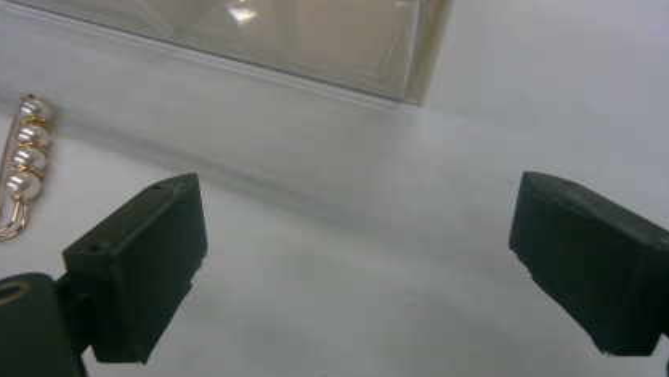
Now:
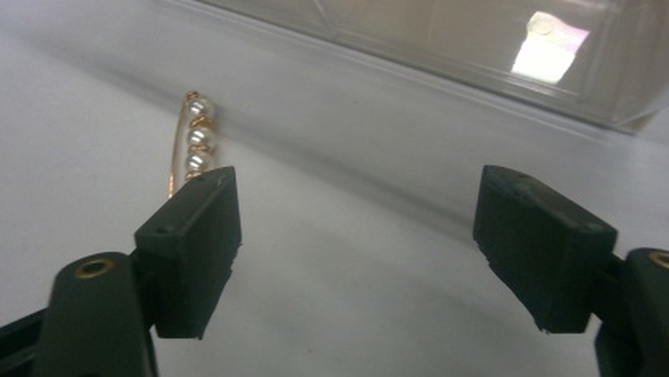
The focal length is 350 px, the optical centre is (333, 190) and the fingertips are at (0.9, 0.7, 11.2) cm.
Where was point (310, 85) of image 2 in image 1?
[149, 83]
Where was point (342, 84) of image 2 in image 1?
[179, 80]
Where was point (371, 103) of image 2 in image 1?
[204, 95]
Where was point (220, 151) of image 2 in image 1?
[56, 147]
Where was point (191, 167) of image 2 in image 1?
[16, 162]
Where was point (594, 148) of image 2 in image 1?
[389, 118]
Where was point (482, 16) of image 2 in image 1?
[304, 14]
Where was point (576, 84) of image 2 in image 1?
[376, 67]
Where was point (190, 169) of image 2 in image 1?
[14, 163]
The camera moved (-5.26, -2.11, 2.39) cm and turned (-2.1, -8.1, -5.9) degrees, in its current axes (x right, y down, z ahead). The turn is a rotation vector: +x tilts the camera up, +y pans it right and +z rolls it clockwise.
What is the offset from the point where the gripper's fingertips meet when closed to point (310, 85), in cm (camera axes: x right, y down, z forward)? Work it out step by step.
Match in image 1: (149, 83)
Lens distortion: small
Corrected for the turn = (149, 83) rotated by (2.1, 8.1, 5.9) degrees = (218, 60)
Parallax in x = 218 - 310 = -92 px
Pixels from centre = 218 - 333 = -115 px
Depth = (focal length * move right - pixels from centre * move ahead) / parallax = (350 * (-5.26) - (-115) * 2.39) / (-92) = (-1841 - (-274.85)) / (-92) = -1566.15 / (-92) = 17.0 cm
Right of the camera = (x - centre x) * depth / focal length = (310 - 333) * 17.0 / 350 = -1.1 cm
Down from the camera = (y - centre y) * depth / focal length = (85 - 190) * 17.0 / 350 = -5.1 cm
Offset = (right, down, depth) - fingertips = (-1.1, -5.1, 17.0) - (0.9, 0.7, 11.2) = (-2.0, -5.8, 5.8) cm
Between the fingers? no
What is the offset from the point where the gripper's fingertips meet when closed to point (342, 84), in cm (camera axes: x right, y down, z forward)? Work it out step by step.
Match in image 1: (179, 80)
Lens distortion: small
Corrected for the turn = (179, 80) rotated by (2.1, 8.1, 5.9) degrees = (245, 59)
Parallax in x = 245 - 342 = -97 px
Pixels from centre = 245 - 333 = -88 px
Depth = (focal length * move right - pixels from centre * move ahead) / parallax = (350 * (-5.26) - (-88) * 2.39) / (-97) = (-1841 - (-210.32)) / (-97) = -1630.68 / (-97) = 16.8 cm
Right of the camera = (x - centre x) * depth / focal length = (342 - 333) * 16.8 / 350 = 0.4 cm
Down from the camera = (y - centre y) * depth / focal length = (84 - 190) * 16.8 / 350 = -5.1 cm
Offset = (right, down, depth) - fingertips = (0.4, -5.1, 16.8) - (0.9, 0.7, 11.2) = (-0.5, -5.8, 5.6) cm
Between the fingers? no
